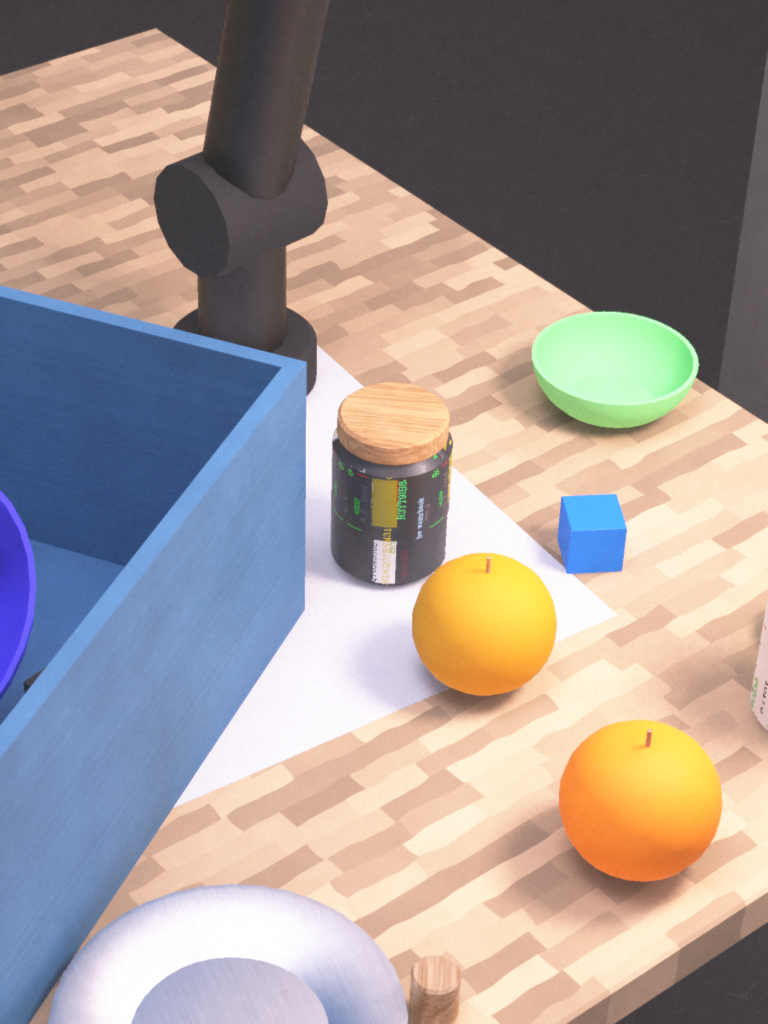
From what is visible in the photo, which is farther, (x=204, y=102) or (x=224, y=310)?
(x=204, y=102)

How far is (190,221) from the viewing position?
1.323 metres

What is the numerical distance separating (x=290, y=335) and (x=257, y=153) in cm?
15.8

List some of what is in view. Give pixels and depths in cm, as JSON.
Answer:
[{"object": "bowl", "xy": [613, 368], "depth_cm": 143.8}, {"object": "block", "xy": [591, 533], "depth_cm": 126.1}]

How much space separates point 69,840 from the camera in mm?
1002

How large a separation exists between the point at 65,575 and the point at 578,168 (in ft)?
6.392

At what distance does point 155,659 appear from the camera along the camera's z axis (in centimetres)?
104.6

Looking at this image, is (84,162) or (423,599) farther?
(84,162)

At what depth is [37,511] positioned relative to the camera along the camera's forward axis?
1270mm

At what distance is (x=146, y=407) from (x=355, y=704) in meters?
0.197

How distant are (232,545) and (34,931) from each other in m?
0.224

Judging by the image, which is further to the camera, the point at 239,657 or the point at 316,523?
the point at 316,523

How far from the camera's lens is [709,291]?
2836 millimetres

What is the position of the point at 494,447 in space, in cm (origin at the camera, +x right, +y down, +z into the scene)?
(6.9, -4.0, 137.6)

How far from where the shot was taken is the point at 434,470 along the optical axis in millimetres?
1219

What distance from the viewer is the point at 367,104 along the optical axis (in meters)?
3.216

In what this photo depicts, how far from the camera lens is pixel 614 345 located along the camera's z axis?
1.440 m

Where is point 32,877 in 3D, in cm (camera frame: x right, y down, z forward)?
(-15.6, 16.2, 97.2)
